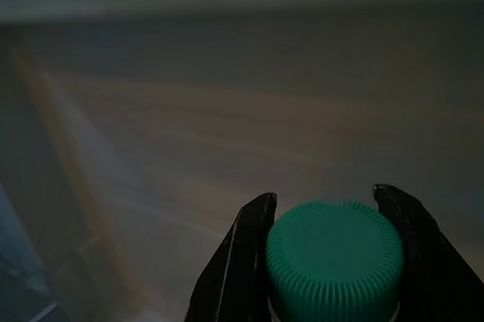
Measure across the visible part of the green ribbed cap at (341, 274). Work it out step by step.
Physical span ≈ 2.4 cm
Opposite edges: (269, 274), (400, 274)
Span in the image = 400 - 269 = 131 px
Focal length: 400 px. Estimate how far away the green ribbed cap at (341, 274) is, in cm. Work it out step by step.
Distance = focal length × physical span / span in the image = 400 × 2.4 / 131 = 7.3 cm
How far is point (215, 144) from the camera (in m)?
0.235
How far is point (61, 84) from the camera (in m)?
0.298
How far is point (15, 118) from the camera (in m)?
0.312
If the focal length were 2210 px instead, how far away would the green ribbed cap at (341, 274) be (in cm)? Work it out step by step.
Distance = focal length × physical span / span in the image = 2210 × 2.4 / 131 = 40.5 cm
